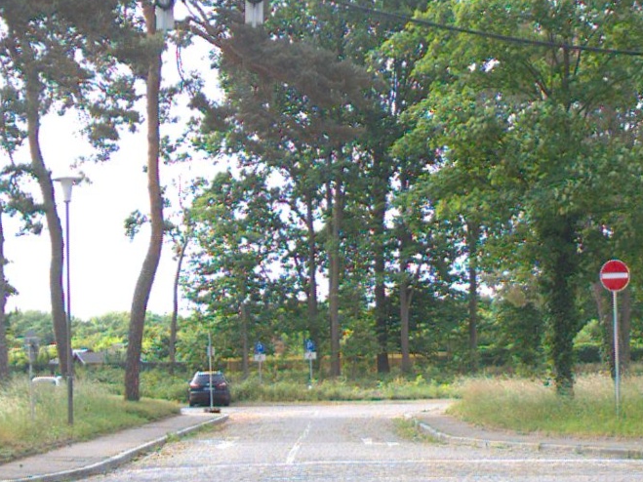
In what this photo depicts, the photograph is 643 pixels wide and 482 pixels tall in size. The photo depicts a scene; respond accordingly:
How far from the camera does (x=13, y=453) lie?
27055 mm

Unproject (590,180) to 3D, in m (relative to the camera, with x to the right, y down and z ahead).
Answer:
(5.59, -1.20, 32.77)

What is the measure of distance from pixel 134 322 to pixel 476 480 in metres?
32.6

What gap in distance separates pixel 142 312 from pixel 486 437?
22.2m

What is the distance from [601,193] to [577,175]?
5.15 metres

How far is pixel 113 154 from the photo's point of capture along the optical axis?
56.8 m

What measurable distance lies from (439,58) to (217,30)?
15121 mm

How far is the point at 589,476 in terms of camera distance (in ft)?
68.7

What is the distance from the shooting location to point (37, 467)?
2550 centimetres

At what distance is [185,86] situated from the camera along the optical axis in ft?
175

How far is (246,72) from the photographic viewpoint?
48.9 metres

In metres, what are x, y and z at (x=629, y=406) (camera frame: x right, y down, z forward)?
(6.05, 3.08, 30.60)

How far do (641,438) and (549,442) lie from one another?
5.74 ft

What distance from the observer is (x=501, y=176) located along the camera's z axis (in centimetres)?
3336

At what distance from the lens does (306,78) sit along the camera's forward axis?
47826 millimetres

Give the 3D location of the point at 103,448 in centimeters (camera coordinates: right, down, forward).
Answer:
(-425, 386, 3064)

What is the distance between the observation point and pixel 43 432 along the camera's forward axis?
104 ft

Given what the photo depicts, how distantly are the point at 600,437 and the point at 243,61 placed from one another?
22.1 m
